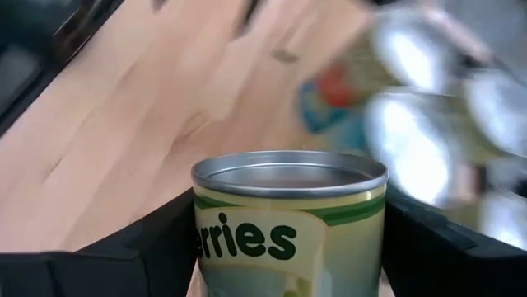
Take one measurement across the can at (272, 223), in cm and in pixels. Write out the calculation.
True size ≈ 5.6 cm
Edge pixels: (196, 223), (383, 223)
Size in the image = 383 - 196 = 187 px
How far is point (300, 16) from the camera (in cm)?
48.7
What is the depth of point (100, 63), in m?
0.325
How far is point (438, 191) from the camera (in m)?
0.142
